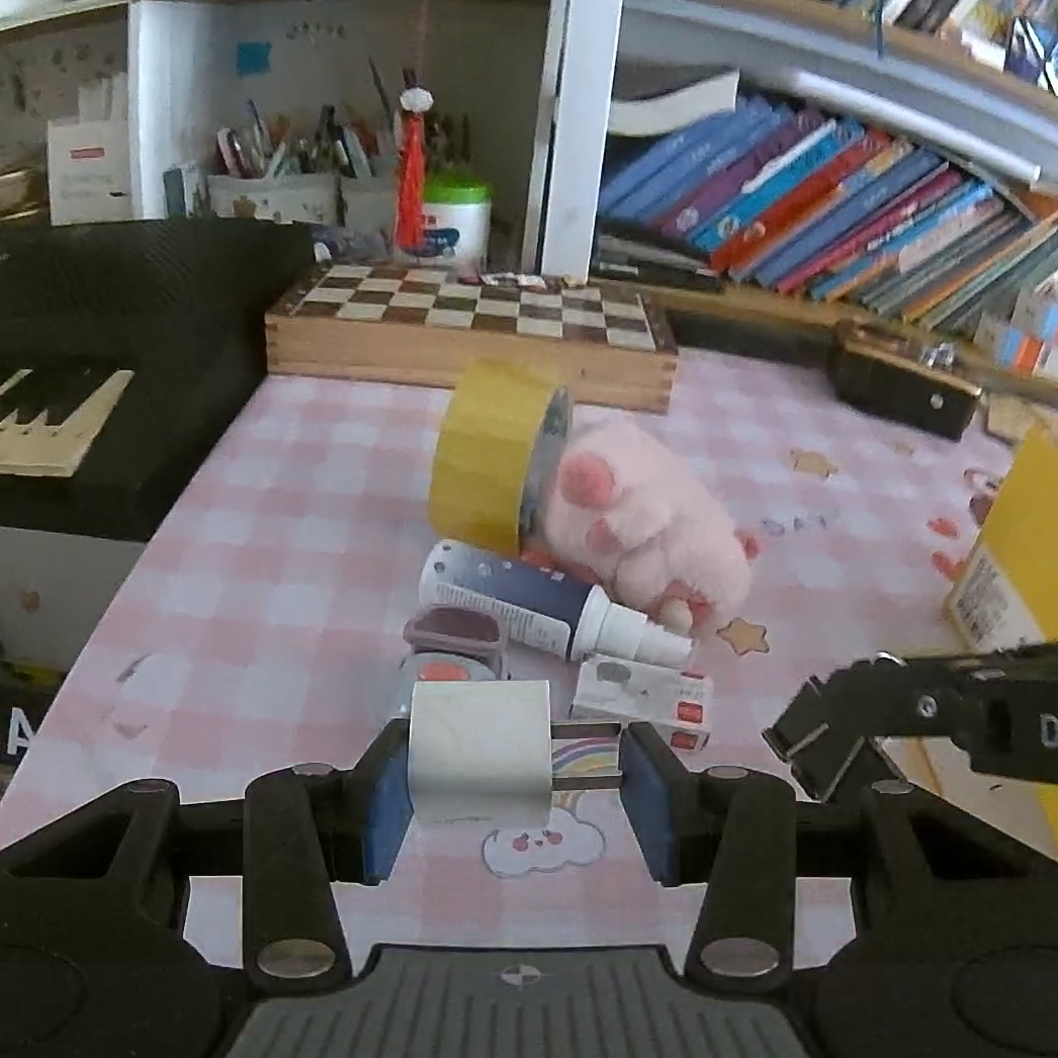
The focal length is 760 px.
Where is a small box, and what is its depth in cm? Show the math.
Pixel: (614, 688)
Opposite edges: (577, 690), (710, 716)
Span in pixels = √((710 - 577)² + (716 - 690)²) = 136 px
True span ≈ 5.3 cm
Distance from the camera = focal length · true span / span in pixels = 760 · 5.3 / 136 = 29.6 cm
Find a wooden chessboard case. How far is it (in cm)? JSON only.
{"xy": [355, 323], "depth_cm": 48.8}
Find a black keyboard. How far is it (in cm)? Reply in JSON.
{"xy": [75, 368], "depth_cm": 45.9}
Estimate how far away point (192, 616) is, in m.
0.318
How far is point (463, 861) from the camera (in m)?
0.241
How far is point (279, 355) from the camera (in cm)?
50.2
